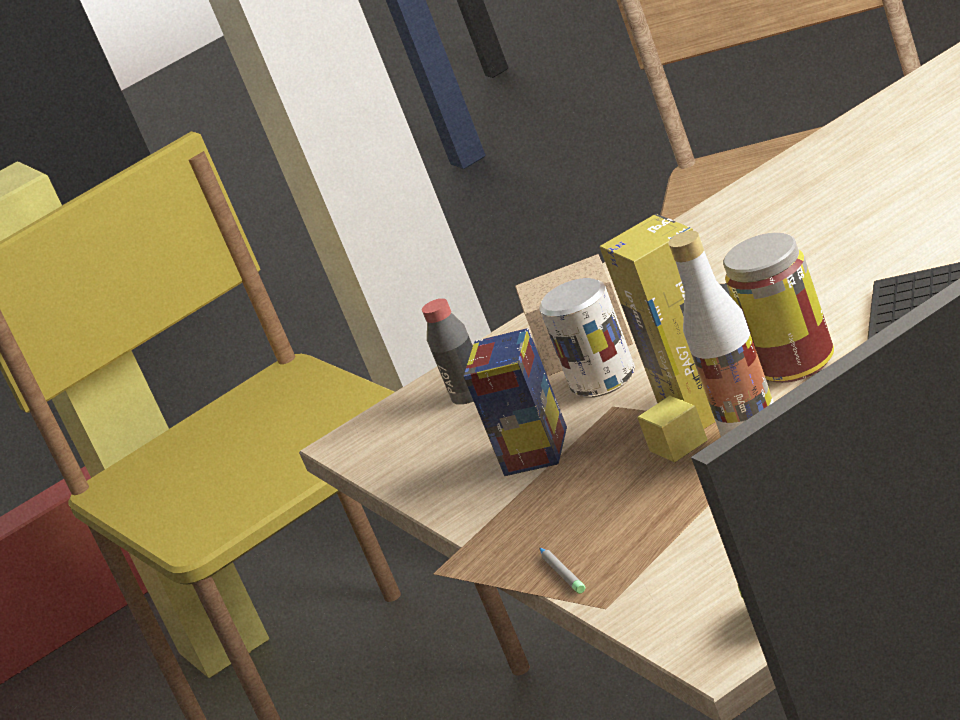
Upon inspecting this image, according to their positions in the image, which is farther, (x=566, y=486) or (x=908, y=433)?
(x=566, y=486)

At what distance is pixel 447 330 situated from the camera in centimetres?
260.8

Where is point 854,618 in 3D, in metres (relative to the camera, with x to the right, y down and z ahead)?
(0.291, 0.201, 1.854)

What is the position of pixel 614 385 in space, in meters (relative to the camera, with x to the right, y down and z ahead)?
(0.143, 0.027, 2.542)

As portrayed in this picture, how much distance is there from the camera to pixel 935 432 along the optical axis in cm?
185.2

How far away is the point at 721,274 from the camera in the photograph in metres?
2.700

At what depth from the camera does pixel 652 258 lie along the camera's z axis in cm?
232.9

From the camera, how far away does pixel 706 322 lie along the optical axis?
2273mm

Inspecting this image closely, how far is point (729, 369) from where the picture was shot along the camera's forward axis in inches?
90.17

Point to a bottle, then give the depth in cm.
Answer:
(449,348), 261.2 cm

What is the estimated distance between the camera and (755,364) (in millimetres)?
2305

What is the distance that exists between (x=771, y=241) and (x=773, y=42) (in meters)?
3.049

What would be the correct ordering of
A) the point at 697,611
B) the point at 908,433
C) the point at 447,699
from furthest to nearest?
the point at 447,699
the point at 697,611
the point at 908,433

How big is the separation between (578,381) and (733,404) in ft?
0.906

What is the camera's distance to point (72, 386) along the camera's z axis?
3608mm

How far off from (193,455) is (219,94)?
3.107 metres

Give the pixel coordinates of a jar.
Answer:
(779, 306)

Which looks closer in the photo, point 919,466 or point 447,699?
point 919,466

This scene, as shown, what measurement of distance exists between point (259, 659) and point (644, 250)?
1.705 m
